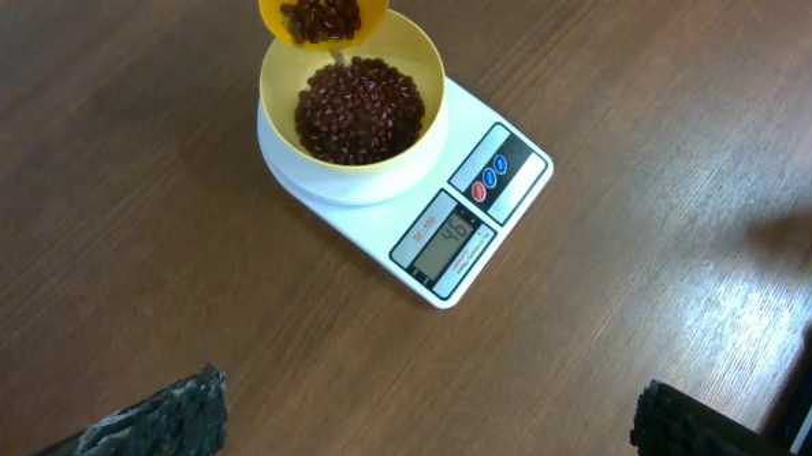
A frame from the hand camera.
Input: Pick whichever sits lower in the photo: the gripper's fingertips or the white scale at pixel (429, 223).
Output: the gripper's fingertips
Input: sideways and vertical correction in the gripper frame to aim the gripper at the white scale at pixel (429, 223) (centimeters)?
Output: left 0.6 centimeters / down 6.0 centimeters
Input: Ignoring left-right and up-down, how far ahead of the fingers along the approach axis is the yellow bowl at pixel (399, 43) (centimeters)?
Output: 27.8 centimeters
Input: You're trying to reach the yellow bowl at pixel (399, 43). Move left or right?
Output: left
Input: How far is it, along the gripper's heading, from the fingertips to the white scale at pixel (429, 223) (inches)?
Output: 9.4 inches
